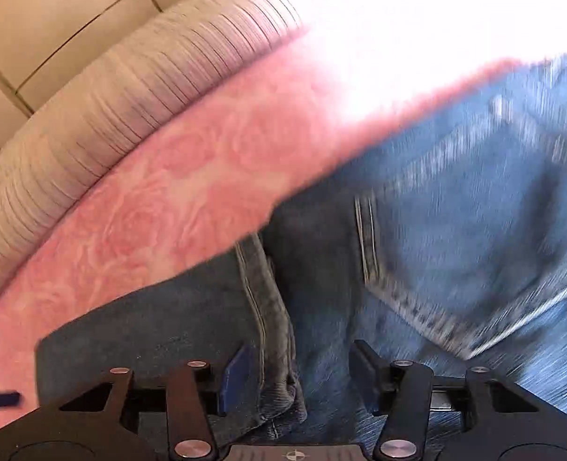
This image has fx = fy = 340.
Q1. From where the camera sits, does point 238,220 lie nearer than point 1,200? True or false?
A1. true

Q2. point 415,392 or point 273,153 nearer to camera
A2. point 415,392

Q3. How far do you reckon point 119,4 is from point 1,200?
A3. approx. 142.1 cm

